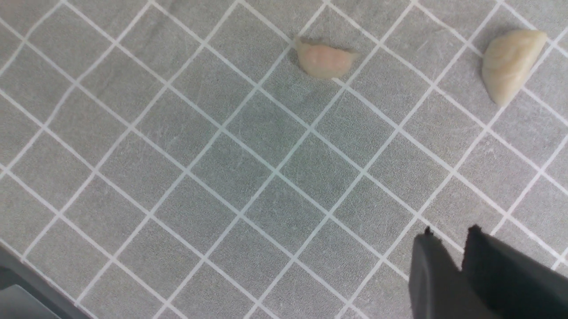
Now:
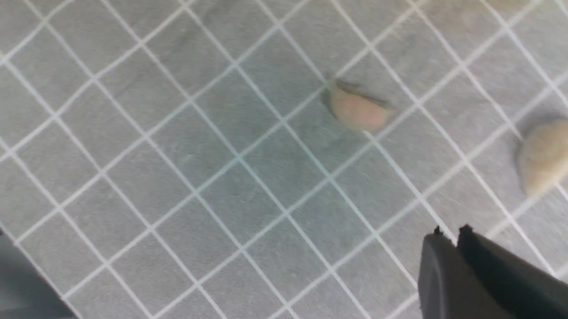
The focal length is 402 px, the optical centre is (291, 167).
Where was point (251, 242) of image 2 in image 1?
[248, 206]
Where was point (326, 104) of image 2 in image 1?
[295, 62]
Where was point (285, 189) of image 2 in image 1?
[270, 149]
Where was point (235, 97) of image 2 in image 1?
[208, 74]
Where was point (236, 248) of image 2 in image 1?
[234, 215]
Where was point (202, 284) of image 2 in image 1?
[209, 257]
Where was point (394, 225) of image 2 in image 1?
[382, 160]
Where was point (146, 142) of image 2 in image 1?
[132, 132]
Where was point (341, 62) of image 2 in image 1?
[299, 22]
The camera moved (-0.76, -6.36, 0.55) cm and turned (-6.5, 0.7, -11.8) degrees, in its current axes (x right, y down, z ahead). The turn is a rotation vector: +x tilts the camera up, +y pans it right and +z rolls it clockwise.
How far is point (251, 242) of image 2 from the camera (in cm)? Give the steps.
In image 1: (248, 206)
Lens distortion: small
Corrected for the turn = (248, 206) rotated by (6.5, -0.7, 11.8) degrees = (241, 151)
Parallax in y = 151 − 242 = -91 px
Pixels from centre = 151 − 167 = -16 px
Depth = (focal length × move down − pixels from centre × move ahead) / parallax = (402 × (-6.36) − (-16) × 0.55) / (-91) = (-2556.72 − (-8.8)) / (-91) = -2547.92 / (-91) = 28.0 cm
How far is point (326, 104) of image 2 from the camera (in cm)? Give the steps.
In image 1: (295, 62)
Lens distortion: small
Corrected for the turn = (295, 62) rotated by (6.5, -0.7, 11.8) degrees = (317, 15)
Parallax in y = 15 − 104 = -89 px
Pixels from centre = 15 − 167 = -152 px
Depth = (focal length × move down − pixels from centre × move ahead) / parallax = (402 × (-6.36) − (-152) × 0.55) / (-89) = (-2556.72 − (-83.6)) / (-89) = -2473.12 / (-89) = 27.8 cm
